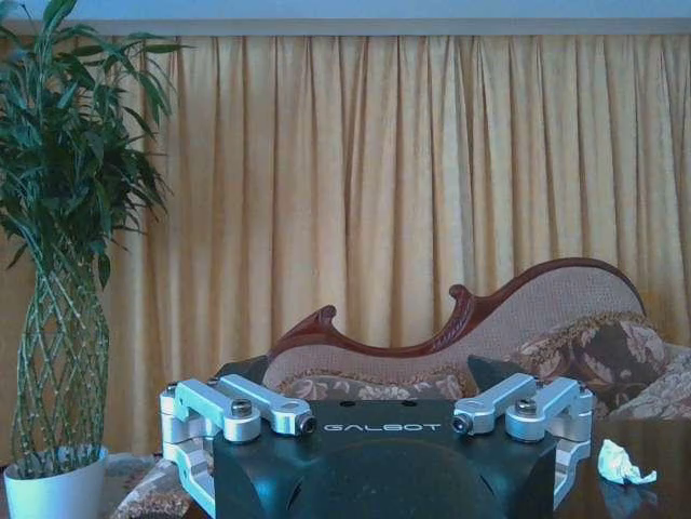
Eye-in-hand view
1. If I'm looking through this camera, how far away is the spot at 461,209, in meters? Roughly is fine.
2.32
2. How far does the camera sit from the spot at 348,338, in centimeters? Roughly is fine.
181
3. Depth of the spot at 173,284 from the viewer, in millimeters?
2280
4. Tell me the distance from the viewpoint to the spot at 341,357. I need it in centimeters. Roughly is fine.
174
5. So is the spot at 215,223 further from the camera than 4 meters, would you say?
No
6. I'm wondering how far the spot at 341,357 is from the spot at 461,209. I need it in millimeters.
1105
